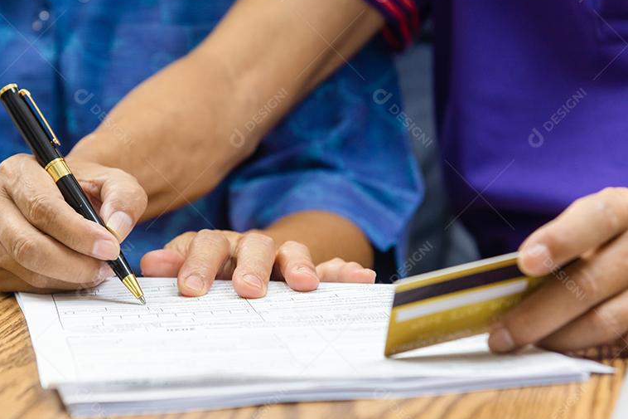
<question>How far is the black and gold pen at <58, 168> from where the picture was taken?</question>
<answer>0.714 meters from the camera.</answer>
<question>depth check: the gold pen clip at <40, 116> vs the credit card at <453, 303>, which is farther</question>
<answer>The gold pen clip, I'd say.</answer>
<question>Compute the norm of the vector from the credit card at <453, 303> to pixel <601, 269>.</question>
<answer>I'd say 0.079 meters.</answer>
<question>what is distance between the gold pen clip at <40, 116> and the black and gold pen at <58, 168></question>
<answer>Around 0.037 meters, point to point.</answer>
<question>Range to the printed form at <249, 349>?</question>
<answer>It's about 0.601 meters away.</answer>
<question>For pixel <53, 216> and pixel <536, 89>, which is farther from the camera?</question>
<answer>The farther one is pixel <536, 89>.</answer>
